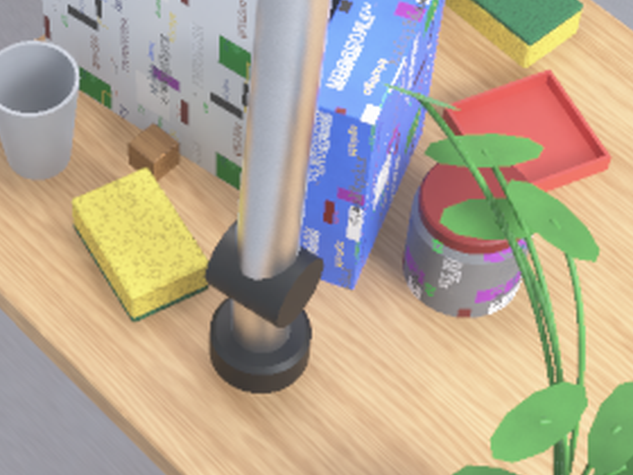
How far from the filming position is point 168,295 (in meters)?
1.43

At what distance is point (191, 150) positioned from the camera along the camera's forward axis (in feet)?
4.96

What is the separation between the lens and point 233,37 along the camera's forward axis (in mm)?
1369

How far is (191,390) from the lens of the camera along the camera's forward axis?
141.0cm

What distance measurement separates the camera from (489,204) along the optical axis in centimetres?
108.6

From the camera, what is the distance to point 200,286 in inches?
57.00

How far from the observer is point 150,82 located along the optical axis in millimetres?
1481
